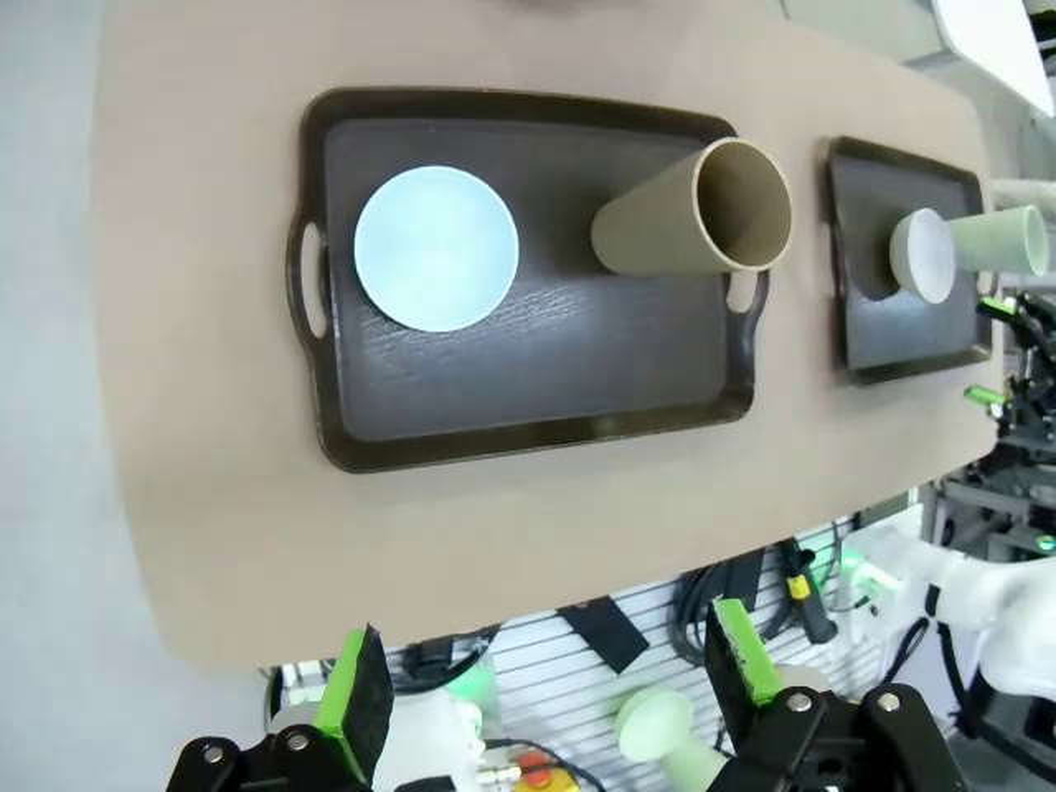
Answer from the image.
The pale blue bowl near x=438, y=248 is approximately 4.5 in in width.
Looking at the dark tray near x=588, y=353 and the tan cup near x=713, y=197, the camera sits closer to the tan cup.
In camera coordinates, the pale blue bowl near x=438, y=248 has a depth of 16.2 in.
